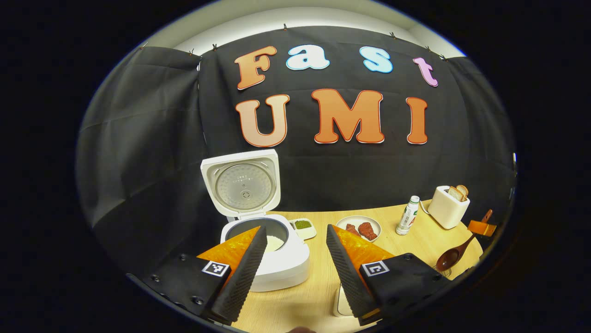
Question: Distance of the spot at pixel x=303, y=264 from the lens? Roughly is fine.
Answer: About 254 mm.

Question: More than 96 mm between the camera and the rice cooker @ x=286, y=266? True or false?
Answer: True.

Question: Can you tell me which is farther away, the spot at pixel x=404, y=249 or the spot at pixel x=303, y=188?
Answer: The spot at pixel x=303, y=188.

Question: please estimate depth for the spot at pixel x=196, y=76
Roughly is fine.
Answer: About 681 mm.

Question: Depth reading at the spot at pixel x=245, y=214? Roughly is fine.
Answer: About 489 mm.

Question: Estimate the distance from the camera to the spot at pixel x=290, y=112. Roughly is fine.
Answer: About 691 mm.

